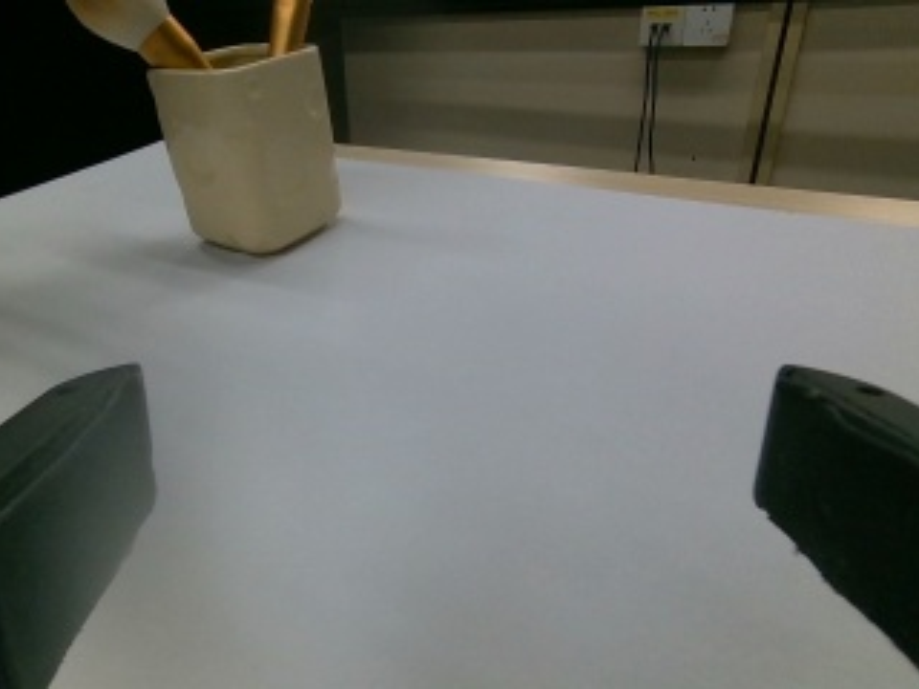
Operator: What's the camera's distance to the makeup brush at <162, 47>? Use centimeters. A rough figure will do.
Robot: Roughly 34 cm.
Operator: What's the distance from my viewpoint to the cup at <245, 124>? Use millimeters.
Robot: I'd say 336 mm.
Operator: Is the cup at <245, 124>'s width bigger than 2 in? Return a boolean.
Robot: true
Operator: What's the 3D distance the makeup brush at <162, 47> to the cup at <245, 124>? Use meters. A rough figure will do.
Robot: 0.07 m
